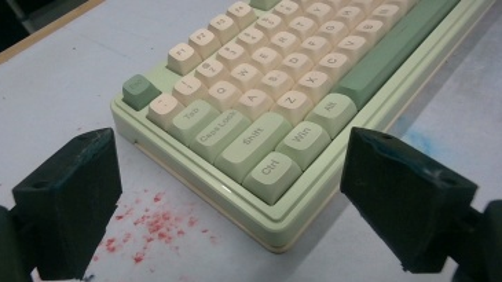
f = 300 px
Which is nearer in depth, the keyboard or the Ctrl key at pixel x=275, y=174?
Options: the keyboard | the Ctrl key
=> the Ctrl key
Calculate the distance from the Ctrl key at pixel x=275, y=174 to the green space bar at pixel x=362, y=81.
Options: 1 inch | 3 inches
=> 3 inches
